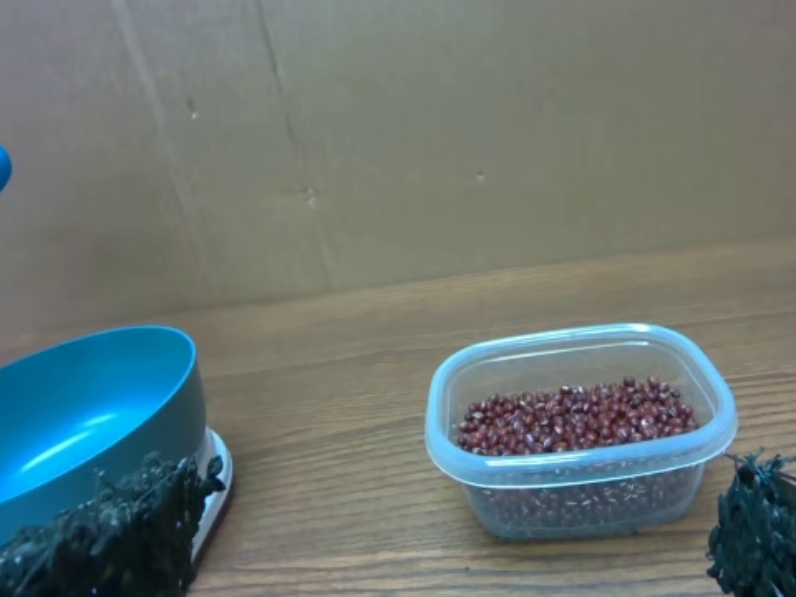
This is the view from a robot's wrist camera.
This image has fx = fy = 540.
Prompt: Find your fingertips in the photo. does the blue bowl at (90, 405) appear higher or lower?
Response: higher

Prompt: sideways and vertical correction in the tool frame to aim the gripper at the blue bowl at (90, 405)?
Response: 26.5 centimetres left, 15.4 centimetres down

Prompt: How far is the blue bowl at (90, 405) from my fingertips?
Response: 38.5 centimetres

